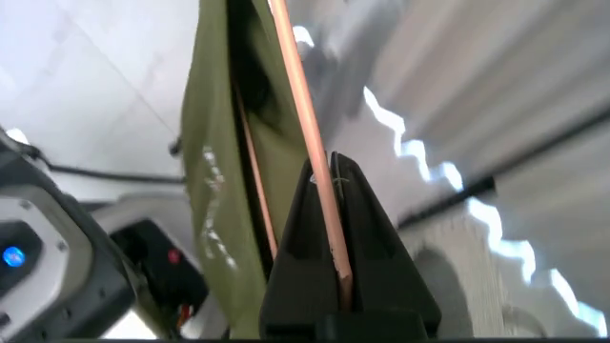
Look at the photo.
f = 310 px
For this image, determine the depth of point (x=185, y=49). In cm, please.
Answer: About 138.5 cm.
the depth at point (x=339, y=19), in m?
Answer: About 1.369 m.
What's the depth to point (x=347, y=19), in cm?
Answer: About 133.2 cm.
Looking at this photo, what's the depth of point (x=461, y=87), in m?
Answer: About 1.146 m.
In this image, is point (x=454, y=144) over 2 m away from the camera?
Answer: No.
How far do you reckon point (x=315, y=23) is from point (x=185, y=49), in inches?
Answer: About 24.6 in.
